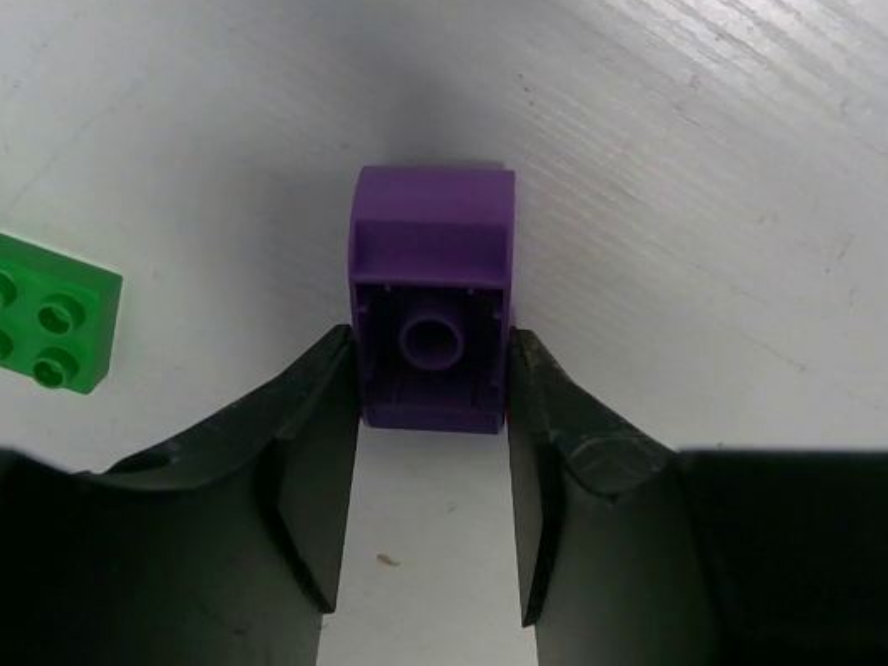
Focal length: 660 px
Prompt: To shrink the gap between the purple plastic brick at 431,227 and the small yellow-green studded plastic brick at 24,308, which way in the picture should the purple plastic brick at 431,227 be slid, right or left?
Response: left

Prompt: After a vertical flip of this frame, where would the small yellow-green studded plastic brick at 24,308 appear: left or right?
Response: left

